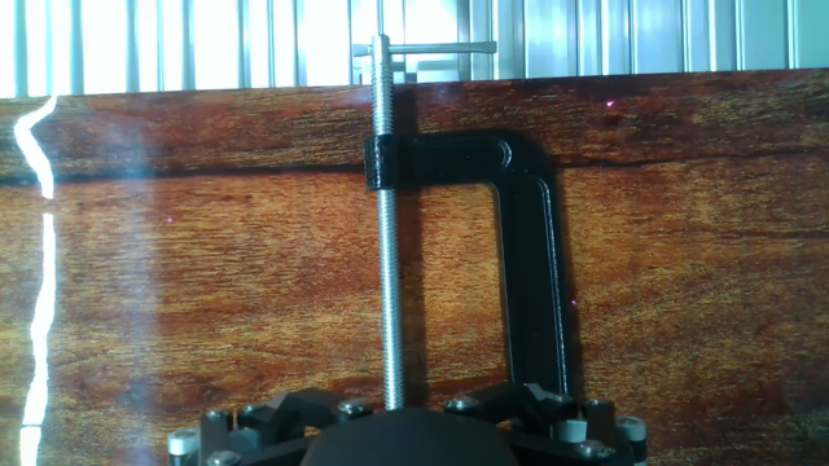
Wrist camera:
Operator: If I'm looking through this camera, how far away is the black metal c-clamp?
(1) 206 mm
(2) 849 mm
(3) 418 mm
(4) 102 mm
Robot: (3) 418 mm
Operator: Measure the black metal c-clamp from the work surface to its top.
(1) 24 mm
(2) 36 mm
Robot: (1) 24 mm
